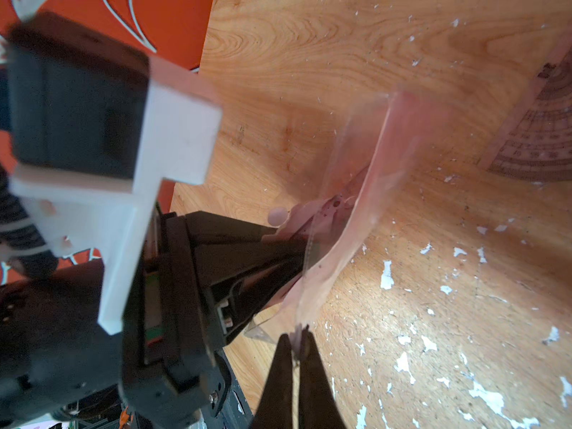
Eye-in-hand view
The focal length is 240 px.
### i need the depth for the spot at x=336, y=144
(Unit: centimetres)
Depth: 21.1 centimetres.

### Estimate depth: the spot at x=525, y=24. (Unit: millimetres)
Somewhere near 120 millimetres.

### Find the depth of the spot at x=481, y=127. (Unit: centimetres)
Maybe 13.3 centimetres.

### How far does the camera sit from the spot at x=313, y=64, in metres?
That's 0.237 metres.

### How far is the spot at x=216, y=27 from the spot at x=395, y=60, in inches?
14.8 inches

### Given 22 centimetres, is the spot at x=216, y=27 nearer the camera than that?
Nope.

